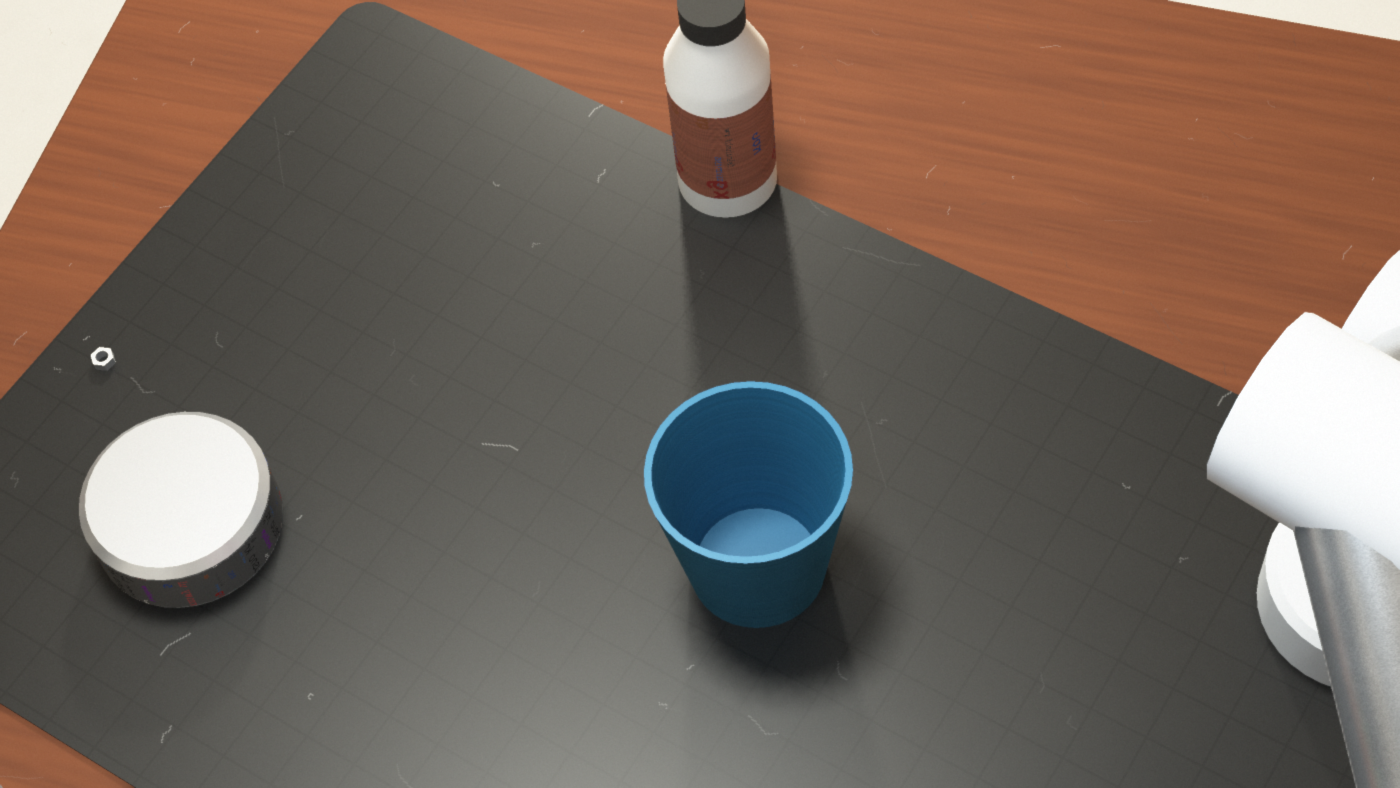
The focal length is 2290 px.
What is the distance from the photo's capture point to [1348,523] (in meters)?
0.710

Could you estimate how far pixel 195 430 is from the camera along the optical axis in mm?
1024

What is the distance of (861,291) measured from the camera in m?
1.081

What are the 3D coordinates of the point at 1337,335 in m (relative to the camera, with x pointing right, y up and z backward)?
(0.202, 0.019, -0.727)

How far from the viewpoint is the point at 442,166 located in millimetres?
1137

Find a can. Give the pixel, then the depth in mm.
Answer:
[181,509], 1003 mm

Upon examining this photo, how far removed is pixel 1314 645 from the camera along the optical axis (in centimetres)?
93.8

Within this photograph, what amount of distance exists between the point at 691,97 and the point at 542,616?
0.242 meters

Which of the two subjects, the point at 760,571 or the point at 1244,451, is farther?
the point at 760,571

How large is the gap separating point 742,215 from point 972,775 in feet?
1.002

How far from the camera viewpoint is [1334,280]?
1068 millimetres

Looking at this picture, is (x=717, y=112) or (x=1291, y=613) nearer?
(x=1291, y=613)

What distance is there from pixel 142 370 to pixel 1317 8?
4.746ft

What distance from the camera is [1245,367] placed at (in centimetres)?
104.7

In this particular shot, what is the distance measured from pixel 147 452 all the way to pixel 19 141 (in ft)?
4.254

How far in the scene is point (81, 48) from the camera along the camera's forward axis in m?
2.276

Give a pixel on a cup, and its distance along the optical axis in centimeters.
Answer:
(750, 497), 101.3 centimeters

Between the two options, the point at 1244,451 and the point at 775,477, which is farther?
the point at 775,477

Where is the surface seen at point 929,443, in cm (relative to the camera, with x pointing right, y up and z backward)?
(10.4, -2.2, -103.6)
